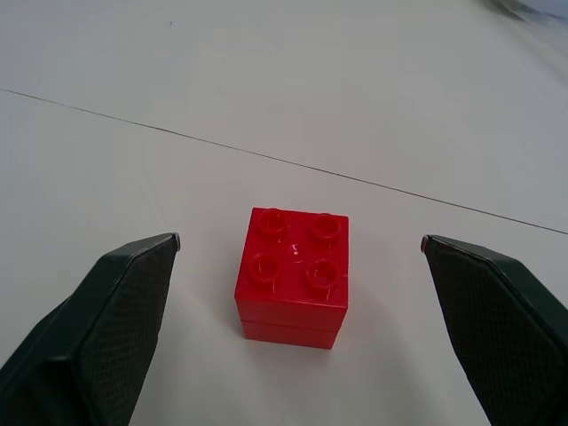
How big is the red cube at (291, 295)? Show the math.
Physical span ≈ 4.5 cm
Endpoints: (285, 344), (302, 212)
Span in the image = √((302 − 285)² + (344 − 212)²) = 133 px
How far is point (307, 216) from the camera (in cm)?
11.3
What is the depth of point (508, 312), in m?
0.06
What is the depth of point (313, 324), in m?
0.11
